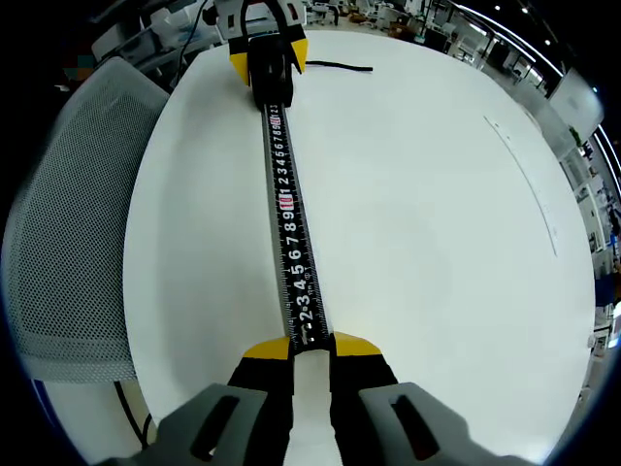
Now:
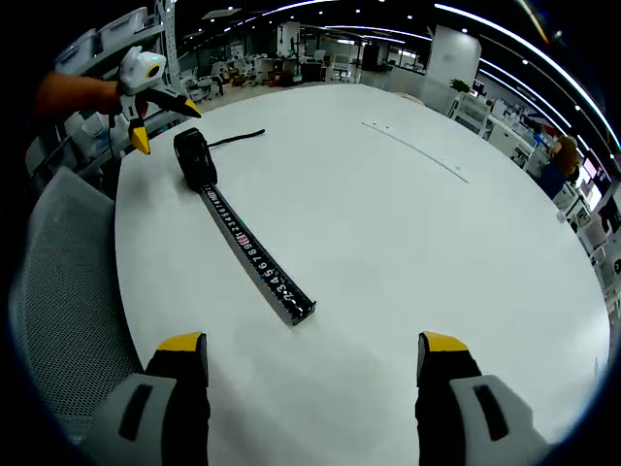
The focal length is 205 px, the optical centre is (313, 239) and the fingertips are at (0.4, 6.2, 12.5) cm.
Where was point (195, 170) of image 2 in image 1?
[265, 82]
